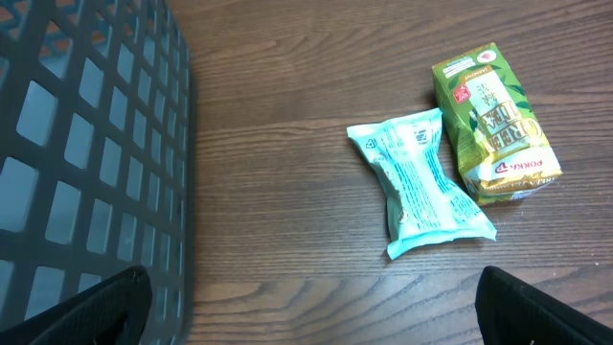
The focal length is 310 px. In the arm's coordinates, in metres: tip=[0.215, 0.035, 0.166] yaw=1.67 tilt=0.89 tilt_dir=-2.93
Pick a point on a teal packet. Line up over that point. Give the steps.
Teal packet: pixel (435, 216)
Where the gripper would land: (337, 303)
Error right in the picture ≈ 0.079 m
Error up in the picture ≈ 0.060 m
Picture right, in the arm's axes = (cos(yaw), sin(yaw)) = (cos(1.67), sin(1.67)) = (-0.099, 0.995)
Picture up, in the arm's axes = (-sin(yaw), cos(yaw)) = (-0.995, -0.099)
Move = error right × picture right + error up × picture up = 0.079 × (-0.099, 0.995) + 0.060 × (-0.995, -0.099) = (-0.068, 0.073) m
Goal = tip + move = (0.215, 0.035) + (-0.068, 0.073) = (0.147, 0.108) m
Length of the move = √((-0.068)² + 0.073²) = 0.100 m
Lined up to begin with (within 0.02 m)? 0.100 ≥ 0.02, so no
